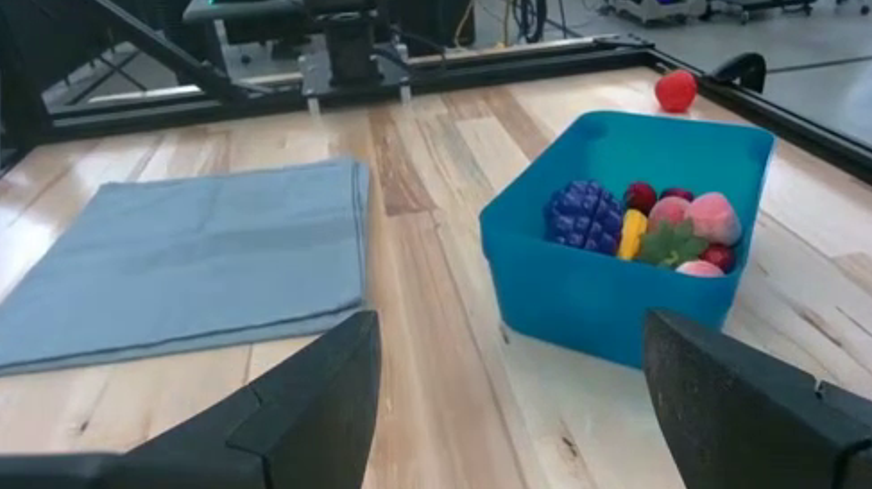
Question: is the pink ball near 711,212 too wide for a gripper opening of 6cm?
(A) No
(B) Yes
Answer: A

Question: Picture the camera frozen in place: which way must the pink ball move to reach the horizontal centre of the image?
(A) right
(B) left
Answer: B

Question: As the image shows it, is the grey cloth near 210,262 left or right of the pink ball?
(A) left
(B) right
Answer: A

